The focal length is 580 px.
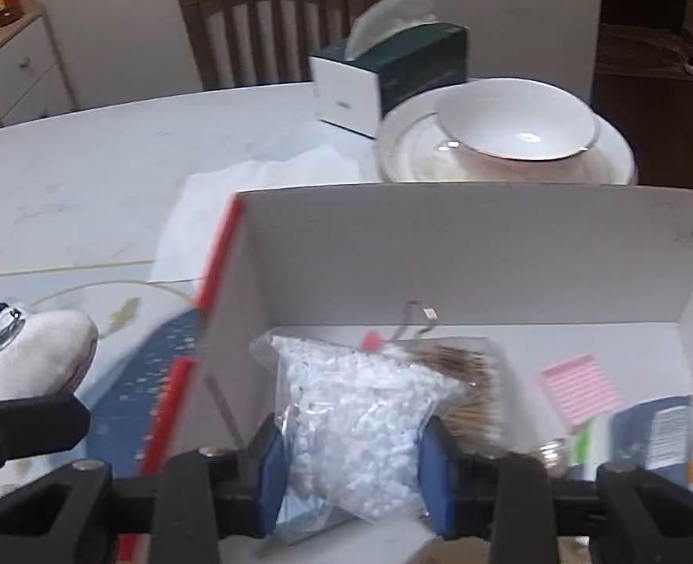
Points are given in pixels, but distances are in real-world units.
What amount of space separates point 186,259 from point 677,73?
8.488 ft

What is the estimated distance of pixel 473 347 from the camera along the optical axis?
322 millimetres

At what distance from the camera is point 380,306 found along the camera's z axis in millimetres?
358

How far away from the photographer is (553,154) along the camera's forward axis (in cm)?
39.3

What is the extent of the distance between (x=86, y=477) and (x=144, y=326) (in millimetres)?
329

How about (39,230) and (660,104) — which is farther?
(660,104)

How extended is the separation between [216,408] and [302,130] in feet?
1.203

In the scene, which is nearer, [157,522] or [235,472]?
[157,522]

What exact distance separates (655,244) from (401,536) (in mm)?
216

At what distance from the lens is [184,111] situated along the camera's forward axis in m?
0.629

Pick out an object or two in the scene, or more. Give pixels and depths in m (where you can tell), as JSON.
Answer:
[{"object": "barcode", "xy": [660, 432], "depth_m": 0.224}, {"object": "binder clip", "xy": [420, 314]}, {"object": "pink striped card", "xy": [580, 387], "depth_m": 0.321}, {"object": "wooden chair", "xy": [280, 16], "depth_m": 1.177}, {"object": "green tissue box", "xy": [393, 75], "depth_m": 0.501}]

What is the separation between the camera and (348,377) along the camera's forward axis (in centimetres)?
14.6

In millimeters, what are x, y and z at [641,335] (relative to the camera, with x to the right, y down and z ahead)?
(191, 34, 340)

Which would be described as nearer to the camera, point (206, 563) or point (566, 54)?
point (206, 563)

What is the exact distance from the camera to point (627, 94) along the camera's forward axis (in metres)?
2.107

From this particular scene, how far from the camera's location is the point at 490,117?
41.5 centimetres

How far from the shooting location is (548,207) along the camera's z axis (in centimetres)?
29.7

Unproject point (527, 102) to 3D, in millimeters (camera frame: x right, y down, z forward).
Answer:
(136, -136, 411)
